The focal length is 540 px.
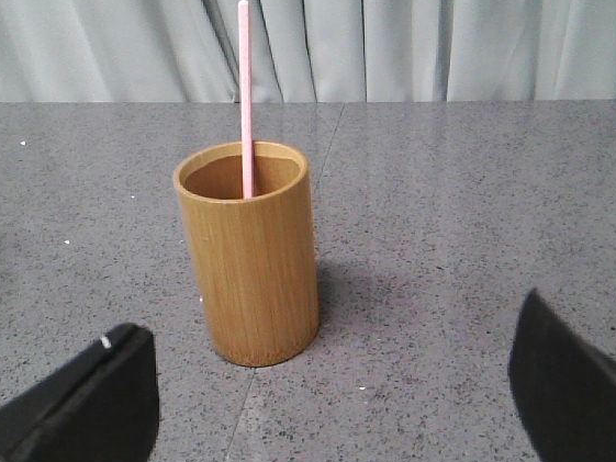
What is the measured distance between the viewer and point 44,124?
0.754 meters

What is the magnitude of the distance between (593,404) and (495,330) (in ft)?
1.008

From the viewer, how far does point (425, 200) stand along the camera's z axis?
520 mm

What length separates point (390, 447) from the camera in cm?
31.1

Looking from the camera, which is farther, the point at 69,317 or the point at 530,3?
the point at 530,3

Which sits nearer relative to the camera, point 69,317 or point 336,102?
point 69,317

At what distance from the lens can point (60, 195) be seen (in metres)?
0.584

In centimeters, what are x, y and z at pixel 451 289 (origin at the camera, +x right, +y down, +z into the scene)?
(11.0, 4.4, 41.4)

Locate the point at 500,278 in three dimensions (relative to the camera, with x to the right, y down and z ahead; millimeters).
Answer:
(149, 36, 419)

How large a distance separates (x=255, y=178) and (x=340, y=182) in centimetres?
21.0

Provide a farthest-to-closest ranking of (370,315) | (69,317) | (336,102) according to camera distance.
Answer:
(336,102) > (69,317) > (370,315)

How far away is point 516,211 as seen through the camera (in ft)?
1.618

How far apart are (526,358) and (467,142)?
54.2 cm

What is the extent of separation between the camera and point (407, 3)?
2.194ft

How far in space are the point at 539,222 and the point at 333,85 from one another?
1.192 feet

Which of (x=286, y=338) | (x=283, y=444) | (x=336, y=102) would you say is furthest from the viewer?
(x=336, y=102)

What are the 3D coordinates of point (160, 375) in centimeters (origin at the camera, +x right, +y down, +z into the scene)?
(-9.8, 9.6, 36.8)

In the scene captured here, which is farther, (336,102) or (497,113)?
(336,102)

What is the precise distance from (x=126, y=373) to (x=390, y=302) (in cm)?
32.0

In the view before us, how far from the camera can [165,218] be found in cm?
52.9

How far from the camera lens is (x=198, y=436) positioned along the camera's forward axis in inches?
12.90

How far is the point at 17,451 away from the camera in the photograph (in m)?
0.071

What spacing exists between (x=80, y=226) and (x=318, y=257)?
0.240 m
